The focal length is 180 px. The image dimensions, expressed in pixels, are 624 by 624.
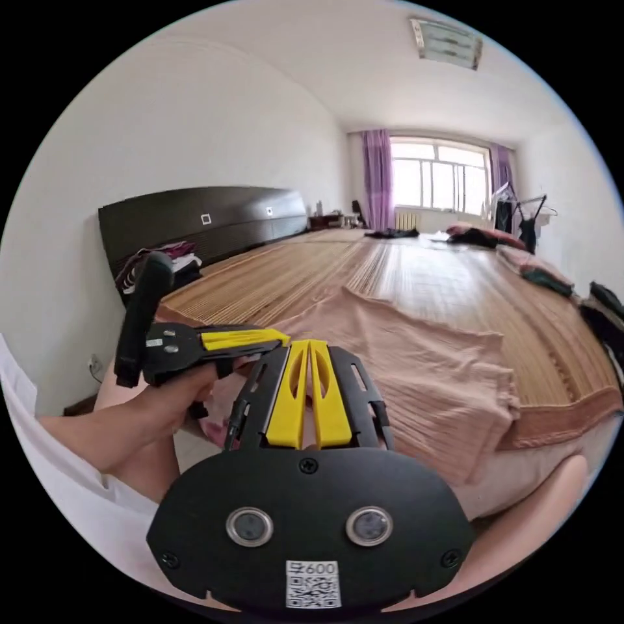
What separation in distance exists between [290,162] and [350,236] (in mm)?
1406

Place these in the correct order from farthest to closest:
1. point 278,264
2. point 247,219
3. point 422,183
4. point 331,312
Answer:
point 422,183 → point 247,219 → point 278,264 → point 331,312

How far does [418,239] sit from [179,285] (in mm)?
1522

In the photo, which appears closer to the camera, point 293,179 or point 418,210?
point 293,179

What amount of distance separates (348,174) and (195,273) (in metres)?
3.843

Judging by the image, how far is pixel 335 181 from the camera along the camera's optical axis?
106.93 inches

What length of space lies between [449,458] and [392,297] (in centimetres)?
35.3

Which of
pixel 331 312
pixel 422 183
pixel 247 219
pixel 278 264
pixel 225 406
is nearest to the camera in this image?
pixel 225 406

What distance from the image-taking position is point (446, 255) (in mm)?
746

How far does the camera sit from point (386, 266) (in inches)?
24.97

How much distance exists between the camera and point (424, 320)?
314 mm

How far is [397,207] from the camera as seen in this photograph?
3133 millimetres

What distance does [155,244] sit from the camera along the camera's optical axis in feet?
2.613

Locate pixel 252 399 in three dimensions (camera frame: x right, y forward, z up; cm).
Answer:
(-2.6, 7.3, -3.5)

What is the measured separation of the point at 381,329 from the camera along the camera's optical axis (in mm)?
303

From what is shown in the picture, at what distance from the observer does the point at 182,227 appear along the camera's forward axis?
927 millimetres

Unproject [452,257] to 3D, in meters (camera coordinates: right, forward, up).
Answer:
(0.704, 0.729, 0.312)

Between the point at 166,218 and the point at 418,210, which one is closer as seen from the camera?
the point at 166,218

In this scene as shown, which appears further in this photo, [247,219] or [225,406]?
[247,219]

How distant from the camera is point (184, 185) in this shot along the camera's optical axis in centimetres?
91.3

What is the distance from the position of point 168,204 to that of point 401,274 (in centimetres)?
136.7

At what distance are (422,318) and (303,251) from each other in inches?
30.33

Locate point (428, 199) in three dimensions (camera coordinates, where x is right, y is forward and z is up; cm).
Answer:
(235.6, 279.1, 243.4)
